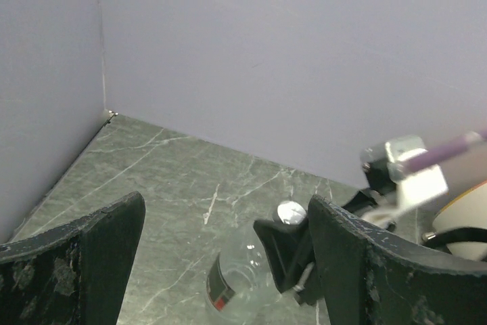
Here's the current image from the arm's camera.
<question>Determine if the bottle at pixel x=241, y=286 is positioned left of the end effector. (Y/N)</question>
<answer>N</answer>
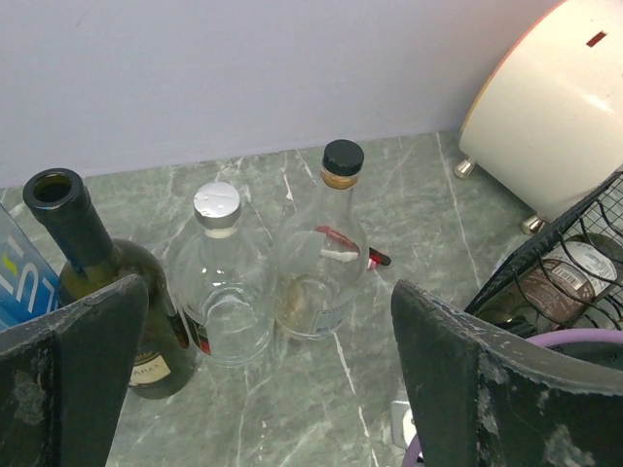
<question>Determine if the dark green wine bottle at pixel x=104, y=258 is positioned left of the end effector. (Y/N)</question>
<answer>Y</answer>
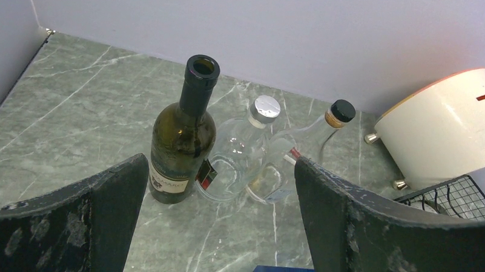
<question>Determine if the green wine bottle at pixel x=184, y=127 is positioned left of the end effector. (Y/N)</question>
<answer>Y</answer>
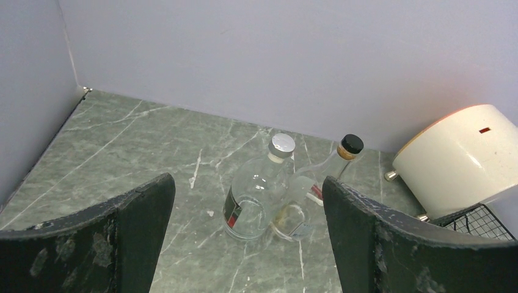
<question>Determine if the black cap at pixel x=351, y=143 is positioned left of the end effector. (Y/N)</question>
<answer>N</answer>
